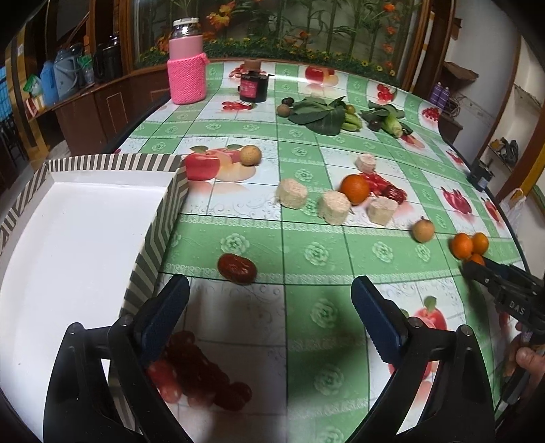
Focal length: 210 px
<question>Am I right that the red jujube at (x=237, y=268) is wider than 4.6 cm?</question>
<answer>no</answer>
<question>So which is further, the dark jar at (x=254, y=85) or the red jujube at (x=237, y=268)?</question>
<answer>the dark jar</answer>
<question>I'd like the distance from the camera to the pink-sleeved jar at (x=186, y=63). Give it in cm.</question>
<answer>28.0 cm</answer>
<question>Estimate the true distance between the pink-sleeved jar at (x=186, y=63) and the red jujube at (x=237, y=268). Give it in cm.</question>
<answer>37.5 cm</answer>
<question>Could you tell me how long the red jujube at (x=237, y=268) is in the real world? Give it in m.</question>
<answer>0.028 m</answer>
